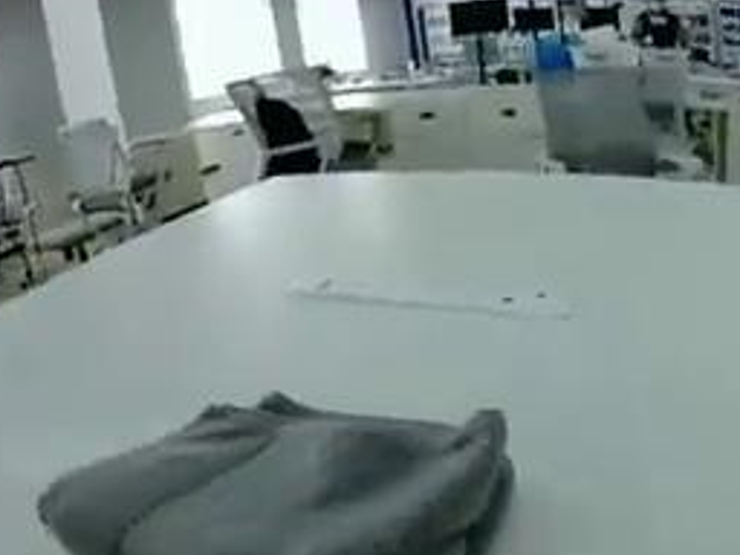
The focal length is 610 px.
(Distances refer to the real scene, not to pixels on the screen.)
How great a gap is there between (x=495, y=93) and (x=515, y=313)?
243.5cm

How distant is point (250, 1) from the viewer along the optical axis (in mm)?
5916

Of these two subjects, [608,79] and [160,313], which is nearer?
[160,313]

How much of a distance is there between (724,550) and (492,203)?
0.683 m

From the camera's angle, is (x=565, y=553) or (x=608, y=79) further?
(x=608, y=79)

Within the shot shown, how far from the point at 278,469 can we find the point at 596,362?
0.843ft

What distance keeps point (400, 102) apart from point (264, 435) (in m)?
2.850

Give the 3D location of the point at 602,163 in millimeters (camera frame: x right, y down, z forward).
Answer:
(921, -473, 2287)

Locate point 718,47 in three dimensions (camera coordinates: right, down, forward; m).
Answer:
(3.810, -2.637, 5.593)

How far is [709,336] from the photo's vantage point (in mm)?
448

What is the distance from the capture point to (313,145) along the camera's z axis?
2679 millimetres

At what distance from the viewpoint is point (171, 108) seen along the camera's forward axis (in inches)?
178.21

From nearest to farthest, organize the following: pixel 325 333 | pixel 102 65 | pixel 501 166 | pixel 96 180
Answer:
pixel 325 333 → pixel 501 166 → pixel 96 180 → pixel 102 65

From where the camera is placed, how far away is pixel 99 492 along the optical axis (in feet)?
0.858

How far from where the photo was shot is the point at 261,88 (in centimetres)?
279.0

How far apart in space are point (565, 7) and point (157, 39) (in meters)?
3.743

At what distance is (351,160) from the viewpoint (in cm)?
309.8

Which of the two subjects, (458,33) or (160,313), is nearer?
(160,313)

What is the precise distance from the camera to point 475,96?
278.8cm

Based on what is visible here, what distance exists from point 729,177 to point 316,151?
71.97 inches

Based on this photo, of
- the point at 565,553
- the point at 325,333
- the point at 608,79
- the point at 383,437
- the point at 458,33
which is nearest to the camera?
the point at 565,553

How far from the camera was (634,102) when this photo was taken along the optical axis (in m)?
2.262

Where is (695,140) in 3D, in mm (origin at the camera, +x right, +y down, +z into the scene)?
(1409, -638, 2355)
